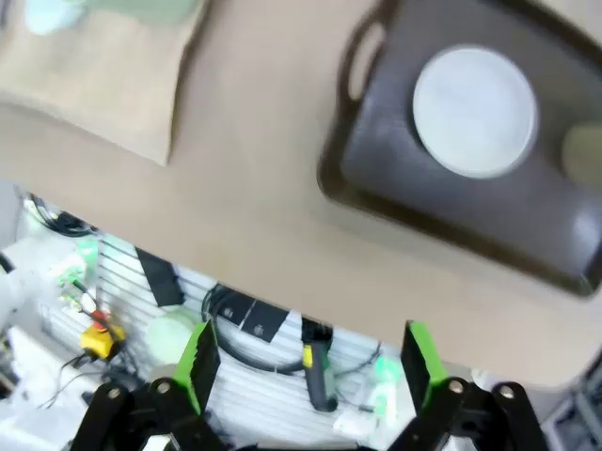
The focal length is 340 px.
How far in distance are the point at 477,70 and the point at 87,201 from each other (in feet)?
1.603

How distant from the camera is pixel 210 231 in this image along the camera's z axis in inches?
15.30

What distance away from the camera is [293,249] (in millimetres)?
382

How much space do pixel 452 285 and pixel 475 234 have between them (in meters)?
0.067

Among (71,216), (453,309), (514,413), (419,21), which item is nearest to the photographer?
(514,413)

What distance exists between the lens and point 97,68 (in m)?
0.320

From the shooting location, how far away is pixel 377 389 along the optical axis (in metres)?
0.594

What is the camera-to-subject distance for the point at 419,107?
0.261m

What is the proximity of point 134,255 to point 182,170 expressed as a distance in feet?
1.024

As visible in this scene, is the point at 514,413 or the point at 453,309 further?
the point at 453,309

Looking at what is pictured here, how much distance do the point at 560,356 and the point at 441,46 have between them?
45.5cm

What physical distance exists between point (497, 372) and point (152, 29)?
24.36 inches

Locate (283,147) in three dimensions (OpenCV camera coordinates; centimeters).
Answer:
(-2.2, -8.8, 34.2)

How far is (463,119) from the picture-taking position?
0.921 ft

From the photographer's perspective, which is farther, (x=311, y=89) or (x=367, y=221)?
(x=367, y=221)

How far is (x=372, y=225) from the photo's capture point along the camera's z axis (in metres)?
0.358

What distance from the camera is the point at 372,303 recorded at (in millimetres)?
392

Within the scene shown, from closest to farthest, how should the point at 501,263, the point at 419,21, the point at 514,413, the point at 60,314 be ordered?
the point at 514,413 < the point at 419,21 < the point at 501,263 < the point at 60,314

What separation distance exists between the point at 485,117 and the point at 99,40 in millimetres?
435

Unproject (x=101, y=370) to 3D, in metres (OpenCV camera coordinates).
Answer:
(-0.501, 0.337, 0.686)

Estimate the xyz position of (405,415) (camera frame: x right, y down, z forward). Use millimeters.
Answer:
(171, 311, 508)

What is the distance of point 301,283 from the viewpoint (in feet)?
1.297

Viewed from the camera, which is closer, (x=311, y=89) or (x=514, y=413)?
(x=514, y=413)
